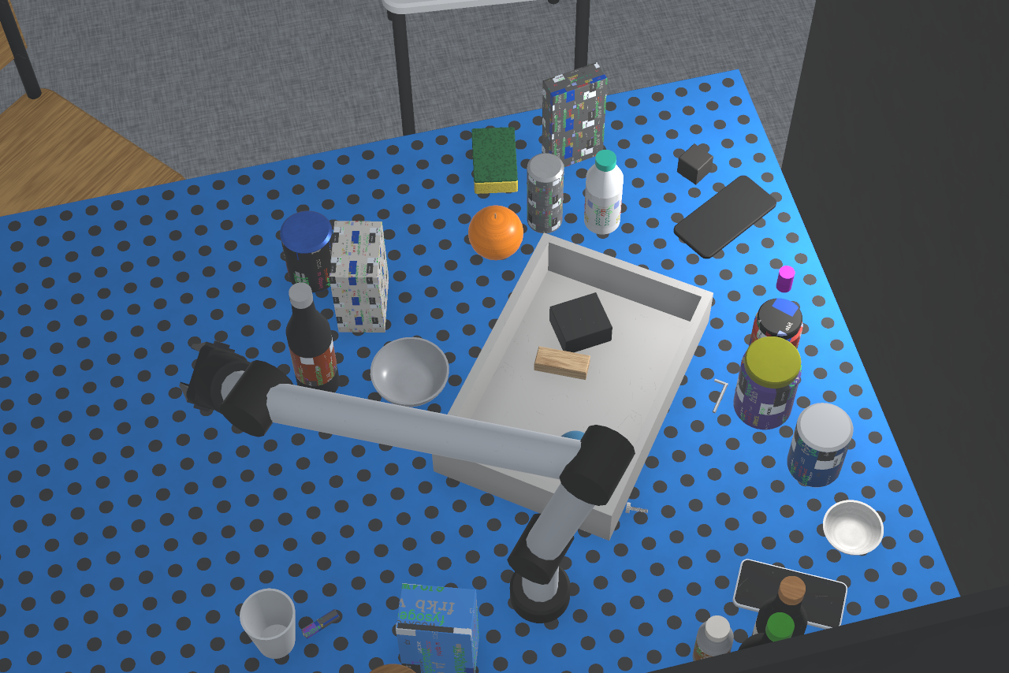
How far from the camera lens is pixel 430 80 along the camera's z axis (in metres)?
3.91

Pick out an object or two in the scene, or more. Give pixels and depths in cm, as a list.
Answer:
- can (545, 192): 246.3 cm
- jar (767, 383): 226.8 cm

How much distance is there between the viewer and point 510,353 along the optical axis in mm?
2439

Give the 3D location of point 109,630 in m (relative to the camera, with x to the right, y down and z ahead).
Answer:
(-0.514, 0.383, 2.225)

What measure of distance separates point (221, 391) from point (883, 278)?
1102 mm

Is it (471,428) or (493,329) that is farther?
(493,329)

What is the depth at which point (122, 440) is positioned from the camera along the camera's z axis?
2.38 meters

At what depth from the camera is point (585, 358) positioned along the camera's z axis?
2409 millimetres

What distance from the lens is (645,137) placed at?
2648mm

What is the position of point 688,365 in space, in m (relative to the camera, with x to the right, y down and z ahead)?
(0.261, 0.041, 2.426)

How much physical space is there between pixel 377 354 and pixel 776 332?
0.55m

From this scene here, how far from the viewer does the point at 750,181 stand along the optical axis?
259.1cm

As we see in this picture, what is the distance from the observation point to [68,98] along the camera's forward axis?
389.2cm

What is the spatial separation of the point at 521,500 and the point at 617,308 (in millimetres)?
347

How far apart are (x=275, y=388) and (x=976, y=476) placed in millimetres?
1047

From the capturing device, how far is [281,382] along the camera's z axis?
76.74 inches

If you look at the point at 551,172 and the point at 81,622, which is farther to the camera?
the point at 551,172

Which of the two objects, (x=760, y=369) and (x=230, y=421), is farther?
(x=760, y=369)
